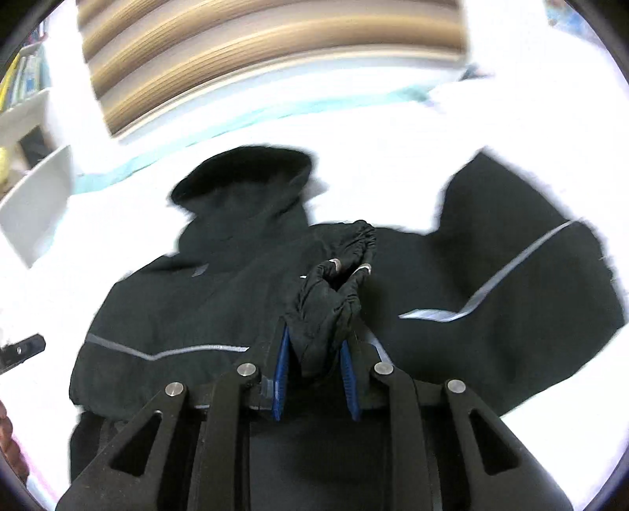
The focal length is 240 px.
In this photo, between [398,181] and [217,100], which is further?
[217,100]

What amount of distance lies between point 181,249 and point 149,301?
0.098 meters

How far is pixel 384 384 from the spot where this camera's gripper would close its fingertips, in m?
0.064

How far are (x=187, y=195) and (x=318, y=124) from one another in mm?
407

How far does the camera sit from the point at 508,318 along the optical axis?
13.3 centimetres

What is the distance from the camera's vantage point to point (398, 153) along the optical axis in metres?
0.455

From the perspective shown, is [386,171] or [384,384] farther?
[386,171]

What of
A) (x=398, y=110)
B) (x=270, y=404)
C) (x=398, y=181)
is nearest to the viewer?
(x=270, y=404)

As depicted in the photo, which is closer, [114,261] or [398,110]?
[114,261]

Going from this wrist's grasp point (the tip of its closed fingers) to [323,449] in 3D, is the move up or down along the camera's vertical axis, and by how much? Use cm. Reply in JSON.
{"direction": "down", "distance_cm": 9.8}

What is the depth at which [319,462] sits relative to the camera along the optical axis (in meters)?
0.127

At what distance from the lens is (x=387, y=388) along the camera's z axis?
6.8 cm

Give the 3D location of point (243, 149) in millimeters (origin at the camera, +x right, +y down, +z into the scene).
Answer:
(-121, -191, 371)

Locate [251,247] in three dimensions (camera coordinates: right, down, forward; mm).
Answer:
(-87, -19, 325)

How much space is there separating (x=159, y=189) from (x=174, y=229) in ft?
0.846

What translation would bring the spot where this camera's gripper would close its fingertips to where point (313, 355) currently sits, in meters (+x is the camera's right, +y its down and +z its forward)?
(-0.002, 0.004, -0.029)

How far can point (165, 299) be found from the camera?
293mm

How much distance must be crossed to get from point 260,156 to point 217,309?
0.878 feet

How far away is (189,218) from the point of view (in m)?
0.452

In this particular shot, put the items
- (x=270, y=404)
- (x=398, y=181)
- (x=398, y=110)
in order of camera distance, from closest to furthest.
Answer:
1. (x=270, y=404)
2. (x=398, y=181)
3. (x=398, y=110)

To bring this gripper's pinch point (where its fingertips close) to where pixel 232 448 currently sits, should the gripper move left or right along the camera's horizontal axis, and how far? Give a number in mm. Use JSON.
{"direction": "left", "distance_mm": 22}

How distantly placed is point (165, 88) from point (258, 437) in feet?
3.201

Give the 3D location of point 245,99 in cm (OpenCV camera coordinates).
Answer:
(-23.6, -55.6, 67.2)

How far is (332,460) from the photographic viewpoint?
126mm

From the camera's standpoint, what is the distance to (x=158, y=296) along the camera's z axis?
0.981 feet

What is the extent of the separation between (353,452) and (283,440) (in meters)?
0.053

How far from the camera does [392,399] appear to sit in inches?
2.42
